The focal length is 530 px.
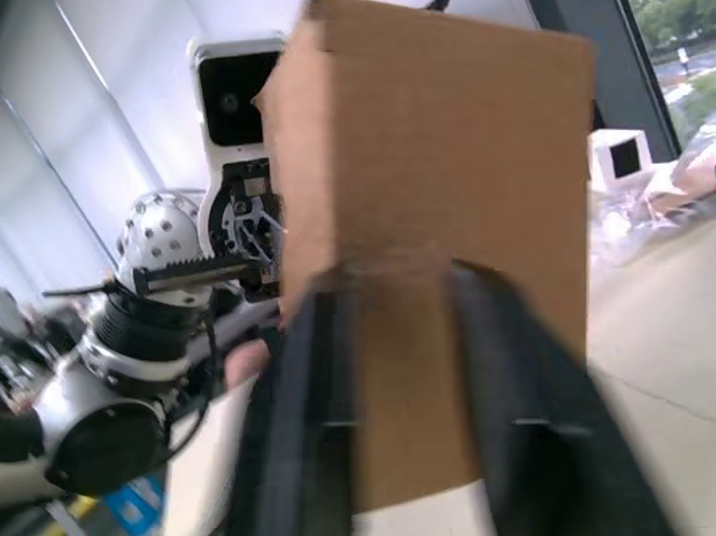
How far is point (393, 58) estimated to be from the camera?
99 mm

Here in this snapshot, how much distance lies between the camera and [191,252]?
28.5cm

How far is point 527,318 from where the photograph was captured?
0.256 feet

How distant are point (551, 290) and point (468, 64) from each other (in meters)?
0.055

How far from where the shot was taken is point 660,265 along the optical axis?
0.494m

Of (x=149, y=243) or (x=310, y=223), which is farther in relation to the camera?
(x=149, y=243)

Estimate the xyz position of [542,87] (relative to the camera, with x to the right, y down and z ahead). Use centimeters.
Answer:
(4.1, -4.0, 11.5)

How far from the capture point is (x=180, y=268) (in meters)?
0.203

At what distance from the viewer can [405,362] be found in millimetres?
107

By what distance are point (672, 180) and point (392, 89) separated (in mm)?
555

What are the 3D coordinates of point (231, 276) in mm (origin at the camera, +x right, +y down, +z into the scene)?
(-50, 3, 211)

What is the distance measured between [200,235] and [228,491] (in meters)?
0.168

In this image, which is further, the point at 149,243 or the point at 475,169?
the point at 149,243

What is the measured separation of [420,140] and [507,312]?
42 millimetres

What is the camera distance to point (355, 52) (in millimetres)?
98

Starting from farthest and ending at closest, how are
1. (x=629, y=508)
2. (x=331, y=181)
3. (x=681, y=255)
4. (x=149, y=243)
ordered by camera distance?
(x=681, y=255) → (x=149, y=243) → (x=331, y=181) → (x=629, y=508)

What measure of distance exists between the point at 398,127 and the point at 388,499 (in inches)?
3.16

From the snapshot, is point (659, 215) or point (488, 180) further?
point (659, 215)

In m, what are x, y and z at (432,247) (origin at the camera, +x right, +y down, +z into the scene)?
(0.015, -0.004, 0.108)

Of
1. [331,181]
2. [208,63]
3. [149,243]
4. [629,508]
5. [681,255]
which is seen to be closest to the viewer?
[629,508]

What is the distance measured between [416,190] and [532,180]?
30mm

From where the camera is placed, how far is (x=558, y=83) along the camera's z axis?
11.7 cm

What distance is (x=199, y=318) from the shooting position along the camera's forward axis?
31.8cm
